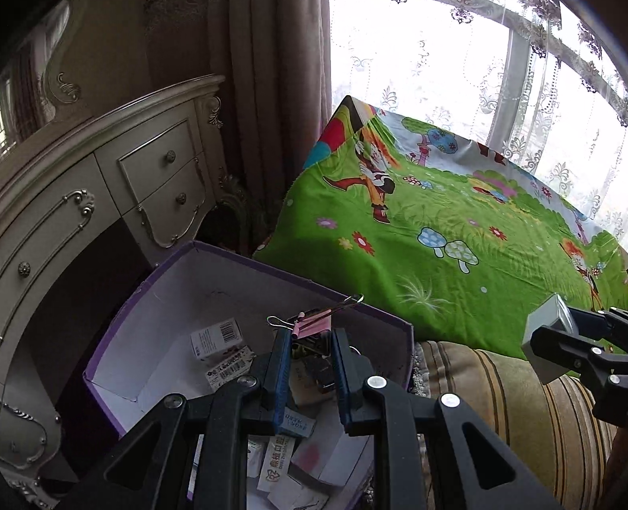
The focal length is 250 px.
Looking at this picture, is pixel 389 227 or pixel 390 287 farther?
pixel 389 227

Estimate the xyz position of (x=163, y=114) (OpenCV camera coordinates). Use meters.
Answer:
(-0.305, -0.296, 0.374)

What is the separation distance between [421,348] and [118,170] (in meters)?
0.54

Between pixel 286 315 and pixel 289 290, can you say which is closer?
pixel 289 290

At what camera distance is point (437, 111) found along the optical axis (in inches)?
23.99

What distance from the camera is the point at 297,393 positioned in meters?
0.23

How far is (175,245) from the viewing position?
1.722 feet

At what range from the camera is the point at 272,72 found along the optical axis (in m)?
0.47

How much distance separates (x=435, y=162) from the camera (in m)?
0.55

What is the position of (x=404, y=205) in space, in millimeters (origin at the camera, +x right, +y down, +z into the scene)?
(151, -84, 386)

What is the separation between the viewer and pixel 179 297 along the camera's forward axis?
311 millimetres

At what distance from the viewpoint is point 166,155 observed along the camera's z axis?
42.1cm

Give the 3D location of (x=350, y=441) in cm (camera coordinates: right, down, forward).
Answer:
(3.6, 17.9, 18.6)

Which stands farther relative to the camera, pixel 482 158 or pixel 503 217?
pixel 482 158

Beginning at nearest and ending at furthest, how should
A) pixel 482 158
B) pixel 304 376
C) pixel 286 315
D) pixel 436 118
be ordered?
1. pixel 304 376
2. pixel 286 315
3. pixel 482 158
4. pixel 436 118

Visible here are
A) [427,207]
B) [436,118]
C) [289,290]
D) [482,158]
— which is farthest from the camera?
[436,118]

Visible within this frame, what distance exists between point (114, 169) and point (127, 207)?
0.281 feet

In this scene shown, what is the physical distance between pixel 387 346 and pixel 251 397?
218mm

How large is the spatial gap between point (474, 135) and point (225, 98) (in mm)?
757

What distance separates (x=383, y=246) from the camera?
310mm

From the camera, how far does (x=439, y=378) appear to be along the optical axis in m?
0.17

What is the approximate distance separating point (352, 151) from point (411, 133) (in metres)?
0.31

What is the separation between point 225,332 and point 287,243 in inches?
5.58
